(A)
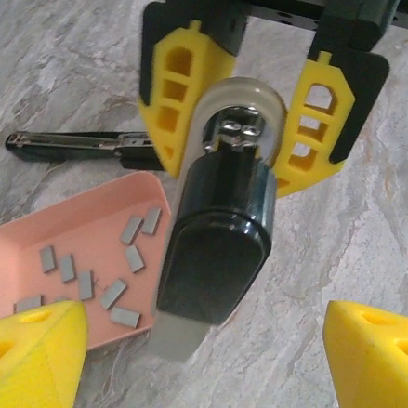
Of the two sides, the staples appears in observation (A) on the left.
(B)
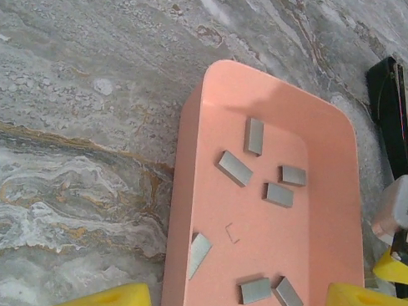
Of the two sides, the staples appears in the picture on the right.
